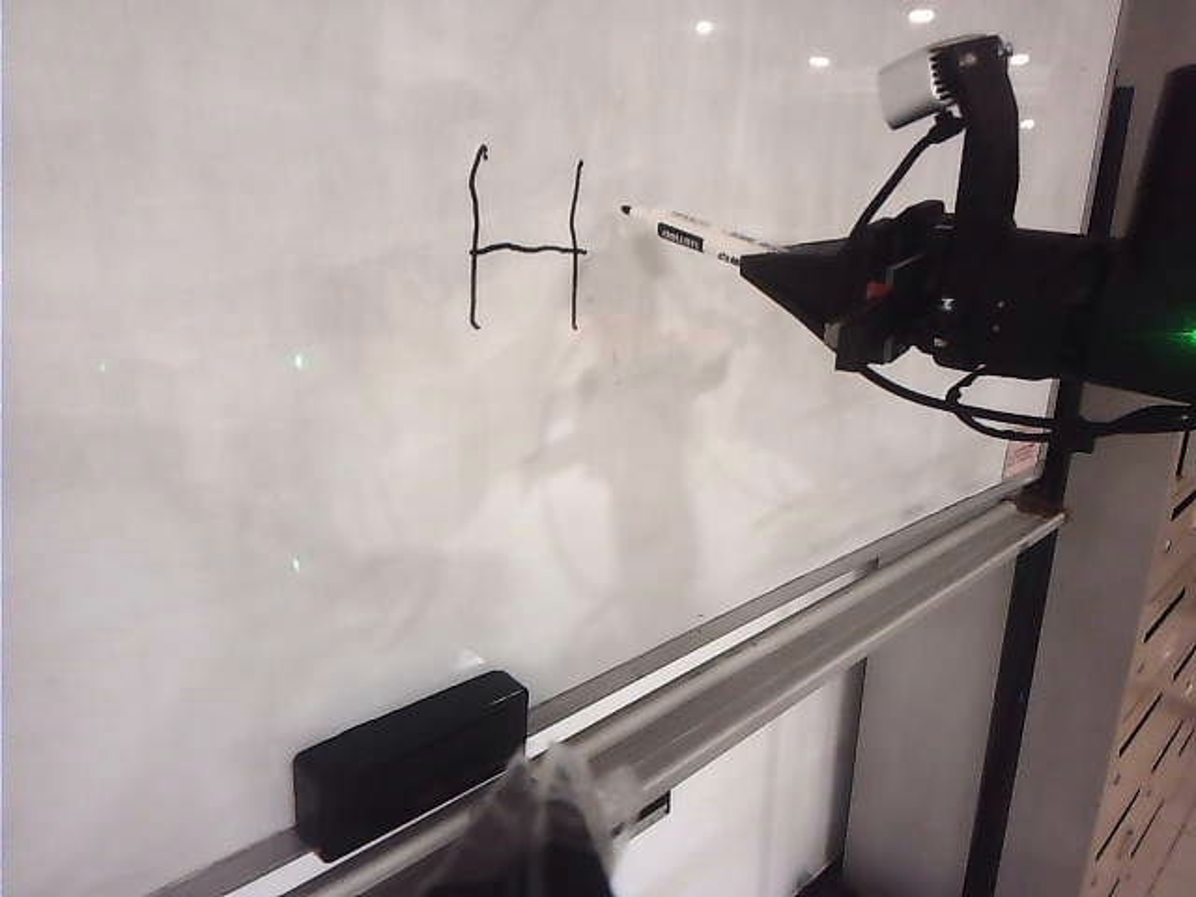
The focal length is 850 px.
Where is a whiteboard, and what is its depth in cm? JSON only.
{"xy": [305, 499], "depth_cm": 37.8}
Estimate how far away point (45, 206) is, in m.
0.283
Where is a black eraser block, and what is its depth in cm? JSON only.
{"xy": [393, 767], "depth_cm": 42.0}
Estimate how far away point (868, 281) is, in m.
0.342
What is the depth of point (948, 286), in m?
0.338
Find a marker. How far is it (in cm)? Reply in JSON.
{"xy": [679, 228], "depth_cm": 44.7}
